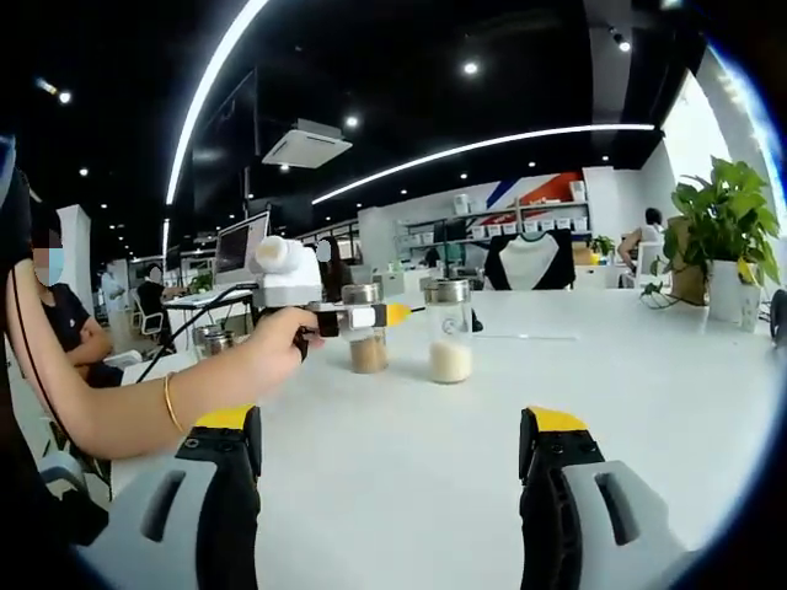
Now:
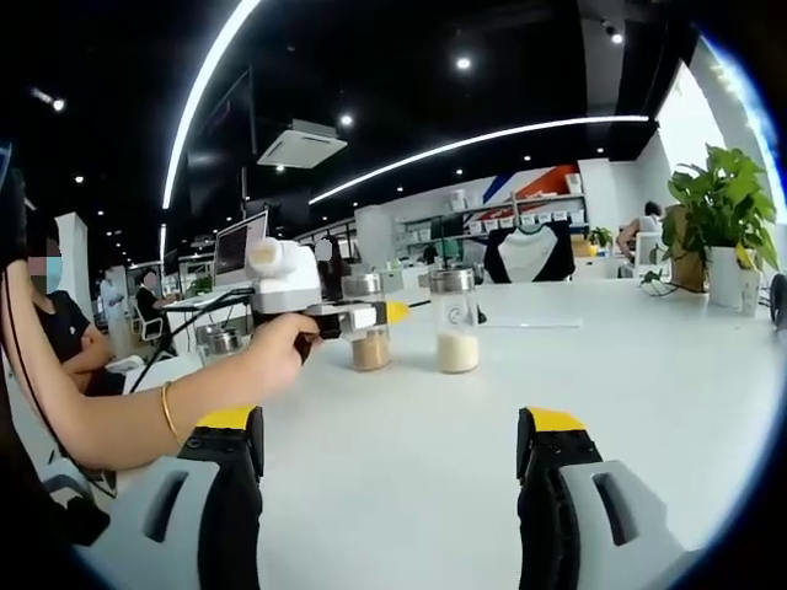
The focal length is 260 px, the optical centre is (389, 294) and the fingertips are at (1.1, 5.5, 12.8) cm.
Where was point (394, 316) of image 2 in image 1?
[393, 319]
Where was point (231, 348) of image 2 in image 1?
[227, 349]
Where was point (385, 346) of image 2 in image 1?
[382, 351]
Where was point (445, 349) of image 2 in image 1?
[440, 359]
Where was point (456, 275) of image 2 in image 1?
[452, 286]
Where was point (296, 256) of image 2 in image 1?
[299, 254]
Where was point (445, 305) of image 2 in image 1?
[440, 315]
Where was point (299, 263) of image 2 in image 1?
[301, 261]
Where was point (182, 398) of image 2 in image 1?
[184, 390]
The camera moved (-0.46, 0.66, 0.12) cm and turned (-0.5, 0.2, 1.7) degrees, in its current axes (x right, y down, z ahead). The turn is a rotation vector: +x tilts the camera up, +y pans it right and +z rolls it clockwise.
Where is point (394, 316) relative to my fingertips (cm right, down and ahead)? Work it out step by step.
Match in image 1: (393, 319)
Lens distortion: small
With the camera's turn undone = (393, 319) rotated by (0.5, -0.2, -1.7) degrees = (393, 317)
Disparity in x = 393 - 394 = -1 px, too small to triangulate
Estimated depth ≈ 30.4 cm
Right of the camera = (x - centre x) * depth / focal length = (394 - 389) * 30.4 / 260 = 0.6 cm
Down from the camera = (y - centre y) * depth / focal length = (316 - 294) * 30.4 / 260 = 2.6 cm
From the fingertips = (right, down, depth) - fingertips = (0.6, 2.6, 30.4) - (1.1, 5.5, 12.8) = (-0.5, -2.9, 17.6) cm
Between the fingers? no
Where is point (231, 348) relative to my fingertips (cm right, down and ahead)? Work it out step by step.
Match in image 1: (227, 349)
Lens distortion: too large to triangulate
Estimated depth ≈ 25.1 cm
Right of the camera ≈ -17.9 cm
Down from the camera ≈ 6.2 cm
From the fingertips = (right, down, depth) - fingertips = (-17.9, 6.2, 25.1) - (1.1, 5.5, 12.8) = (-19.0, 0.7, 12.3) cm
Between the fingers? no
